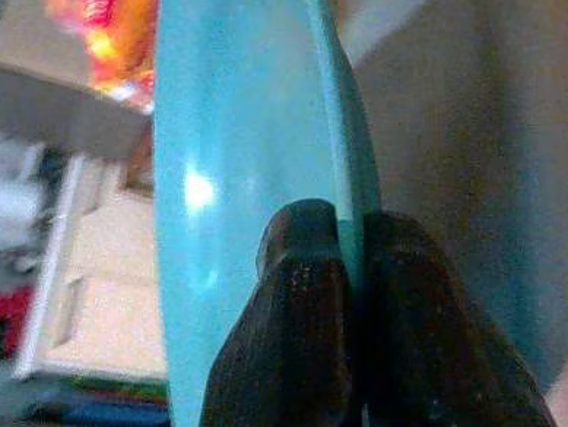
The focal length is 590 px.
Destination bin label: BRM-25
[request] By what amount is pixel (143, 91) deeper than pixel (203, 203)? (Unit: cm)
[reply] 4.1 centimeters
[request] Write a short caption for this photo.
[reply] A robot gripper pinches the rim of a shiny turquoise object in a cluttered room.
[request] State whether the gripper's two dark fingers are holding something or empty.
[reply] The two dark fingers are closed around the edge of something.
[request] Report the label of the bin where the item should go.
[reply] The item should go in the bin labelled BRM-25.
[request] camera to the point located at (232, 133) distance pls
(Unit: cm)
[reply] 22.3 centimeters
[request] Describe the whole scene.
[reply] Two dark gripper fingers hold the rim of a glossy turquoise object that fills the middle of the view. Behind it on the left are a blurry bright orange and red item, a pale panelled surface and some other clutter. The right side is a dim, brownish-grey blur.
